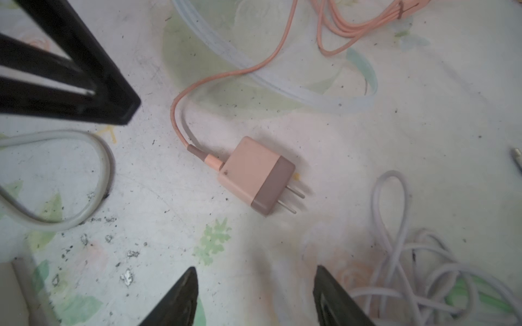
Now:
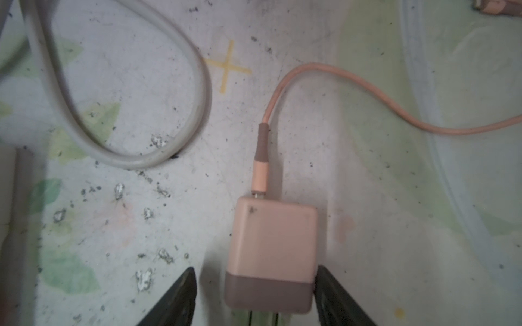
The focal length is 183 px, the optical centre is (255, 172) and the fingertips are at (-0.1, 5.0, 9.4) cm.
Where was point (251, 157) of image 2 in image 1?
[152, 161]
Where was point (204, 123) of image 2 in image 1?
[113, 165]
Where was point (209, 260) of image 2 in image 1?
[160, 236]
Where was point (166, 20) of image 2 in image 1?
[62, 130]
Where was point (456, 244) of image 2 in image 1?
[304, 113]
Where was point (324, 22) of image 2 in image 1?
[152, 64]
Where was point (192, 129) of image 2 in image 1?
[105, 172]
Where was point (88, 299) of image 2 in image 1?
[99, 315]
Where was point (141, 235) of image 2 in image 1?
[111, 253]
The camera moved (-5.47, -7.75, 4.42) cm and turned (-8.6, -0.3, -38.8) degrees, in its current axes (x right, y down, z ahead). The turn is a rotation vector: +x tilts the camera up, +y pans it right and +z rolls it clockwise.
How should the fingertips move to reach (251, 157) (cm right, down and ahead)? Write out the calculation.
Match in image 1: (152, 161)
Lens distortion: small
Corrected for the turn = (152, 161) rotated by (8.6, 0.3, 38.8) degrees = (188, 70)
Shift in y = 70 − 157 = -87 px
Pixels from centre = 70 − 172 = -102 px
Depth = (focal length × move down − pixels from centre × move ahead) ÷ shift = (183 × (-7.75) − (-102) × 4.42) ÷ (-87) = (-1418.25 − (-450.84)) ÷ (-87) = -967.41 ÷ (-87) = 11.1 cm
Right of the camera = (x − centre x) × depth ÷ focal length = (251 − 255) × 11.1 ÷ 183 = -0.2 cm
Down from the camera = (y − centre y) × depth ÷ focal length = (157 − 172) × 11.1 ÷ 183 = -0.9 cm
From the fingertips = (right, down, depth) − fingertips = (-0.2, -0.9, 11.1) − (-0.1, 5.0, 9.4) = (-0.1, -5.9, 1.7) cm
If I closed now, would that point be between the fingertips? no
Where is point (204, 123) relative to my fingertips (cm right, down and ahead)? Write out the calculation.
Match in image 1: (113, 165)
Lens distortion: small
Corrected for the turn = (113, 165) rotated by (8.6, 0.3, 38.8) degrees = (153, 47)
Shift in y = 47 − 123 = -76 px
Pixels from centre = 47 − 172 = -125 px
Depth = (focal length × move down − pixels from centre × move ahead) ÷ shift = (183 × (-7.75) − (-125) × 4.42) ÷ (-76) = (-1418.25 − (-552.5)) ÷ (-76) = -865.75 ÷ (-76) = 11.4 cm
Right of the camera ≈ -3.2 cm
Down from the camera ≈ -2.9 cm
From the fingertips = (right, down, depth) − fingertips = (-3.2, -2.9, 11.4) − (-0.1, 5.0, 9.4) = (-3.1, -7.9, 2.0) cm
If I closed now, would that point be between the fingertips? no
